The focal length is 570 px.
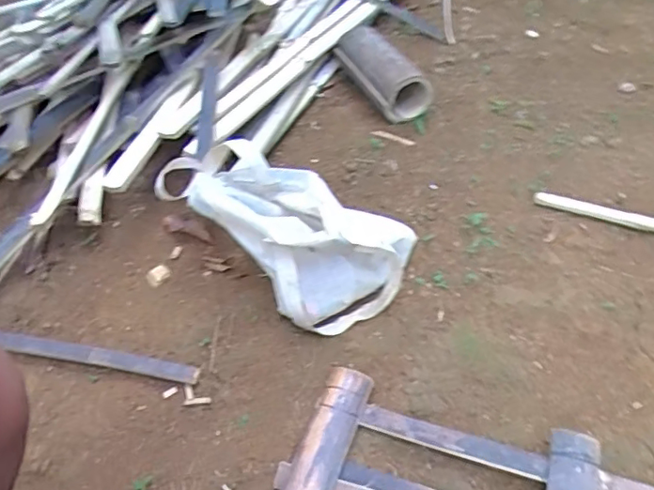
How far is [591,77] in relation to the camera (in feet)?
4.006

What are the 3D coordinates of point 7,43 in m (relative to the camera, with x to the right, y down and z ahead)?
(-0.657, -0.415, 1.165)

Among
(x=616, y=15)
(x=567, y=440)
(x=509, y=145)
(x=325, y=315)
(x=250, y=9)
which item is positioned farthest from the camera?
(x=616, y=15)

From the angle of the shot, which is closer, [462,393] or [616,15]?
[462,393]

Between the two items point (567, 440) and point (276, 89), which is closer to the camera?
point (567, 440)

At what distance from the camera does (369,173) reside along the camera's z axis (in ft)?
3.413

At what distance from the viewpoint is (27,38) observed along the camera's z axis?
1127mm

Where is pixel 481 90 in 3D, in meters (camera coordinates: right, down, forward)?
(0.331, -0.331, 1.213)

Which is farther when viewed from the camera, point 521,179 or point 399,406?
point 521,179

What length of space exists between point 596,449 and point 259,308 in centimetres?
47.1

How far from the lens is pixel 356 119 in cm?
116.3

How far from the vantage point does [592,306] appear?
781 mm

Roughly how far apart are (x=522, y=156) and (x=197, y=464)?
75.6cm

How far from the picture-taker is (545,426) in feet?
2.262

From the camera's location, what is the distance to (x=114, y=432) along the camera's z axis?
0.725m

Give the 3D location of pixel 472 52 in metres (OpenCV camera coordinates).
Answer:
(0.345, -0.459, 1.346)

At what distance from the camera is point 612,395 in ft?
2.350

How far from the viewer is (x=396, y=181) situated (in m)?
1.023

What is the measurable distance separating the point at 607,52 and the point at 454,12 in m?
0.418

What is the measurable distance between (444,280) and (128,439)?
487mm

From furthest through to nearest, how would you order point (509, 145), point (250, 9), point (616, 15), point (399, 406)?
point (616, 15), point (250, 9), point (509, 145), point (399, 406)

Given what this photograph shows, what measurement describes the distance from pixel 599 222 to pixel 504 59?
0.565 meters

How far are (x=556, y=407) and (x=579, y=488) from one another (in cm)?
12.2
